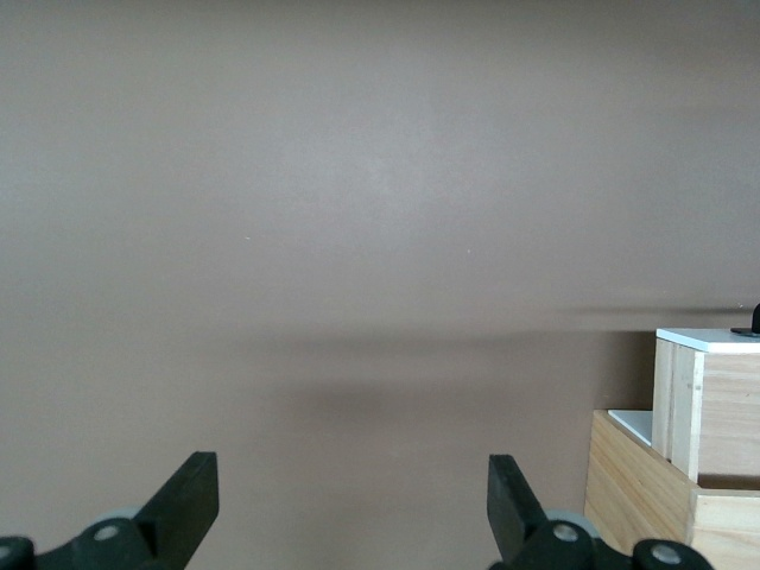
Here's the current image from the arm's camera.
forward gap from the fingertips along the gripper's axis to the drawer located at [713, 404]: 10.8 in
side offset from the jaws to the drawer located at [713, 404]: 13.0 in right
